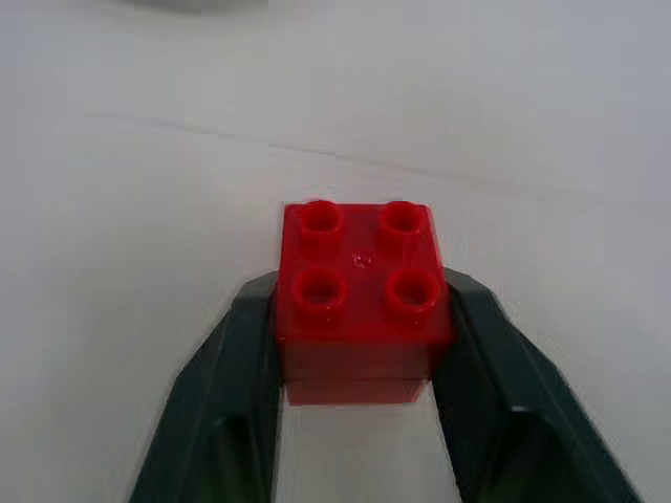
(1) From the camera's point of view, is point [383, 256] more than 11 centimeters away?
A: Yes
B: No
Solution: B
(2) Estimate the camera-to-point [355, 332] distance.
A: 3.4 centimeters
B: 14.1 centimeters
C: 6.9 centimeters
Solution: C
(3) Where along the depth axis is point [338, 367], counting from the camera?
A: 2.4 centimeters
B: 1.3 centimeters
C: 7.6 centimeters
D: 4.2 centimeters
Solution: C
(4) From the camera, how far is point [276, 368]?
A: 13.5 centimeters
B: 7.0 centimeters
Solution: B
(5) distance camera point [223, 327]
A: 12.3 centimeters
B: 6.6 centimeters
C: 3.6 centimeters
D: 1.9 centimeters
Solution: B
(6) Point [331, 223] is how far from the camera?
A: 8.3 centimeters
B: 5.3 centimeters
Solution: A
